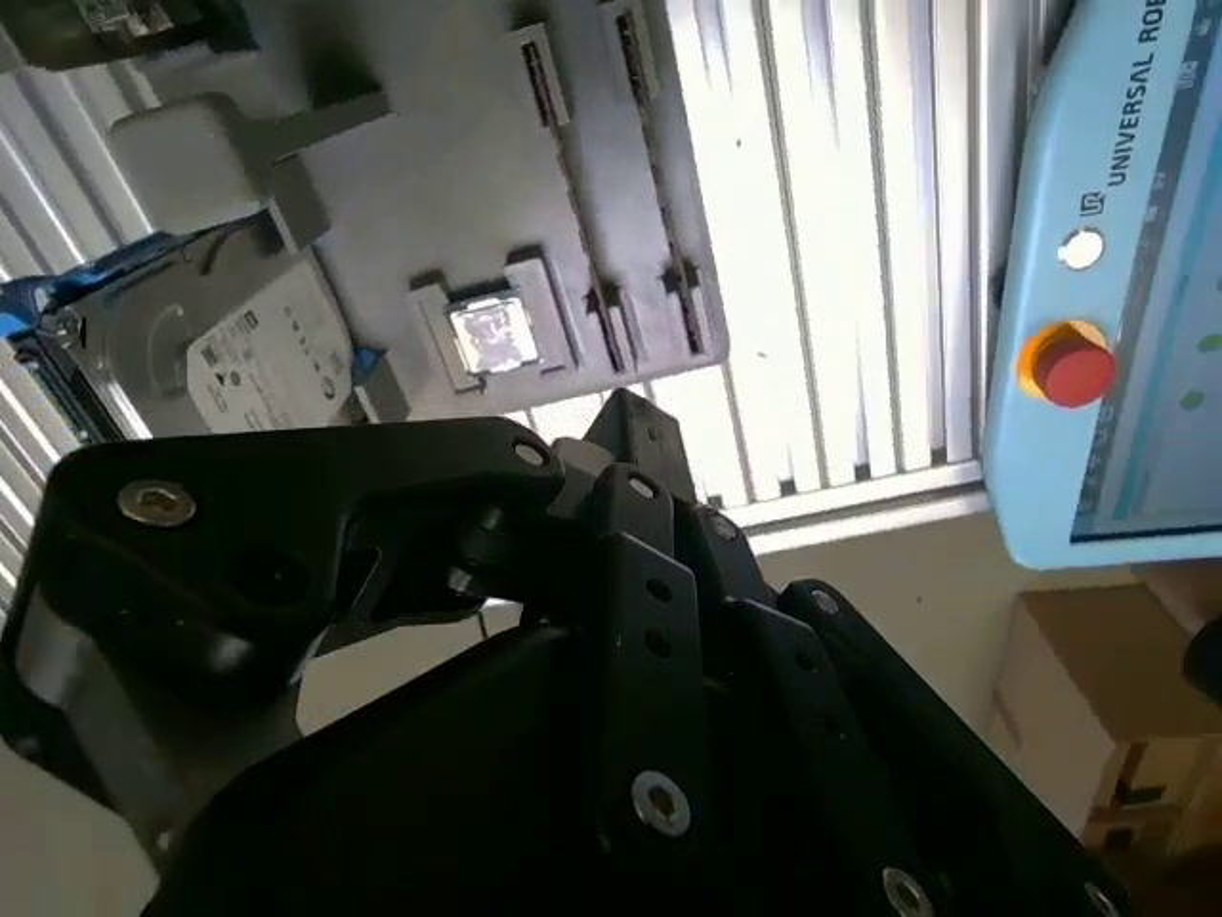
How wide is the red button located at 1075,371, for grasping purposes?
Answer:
roughly 31 millimetres
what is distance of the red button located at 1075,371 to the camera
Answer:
roughly 313 millimetres
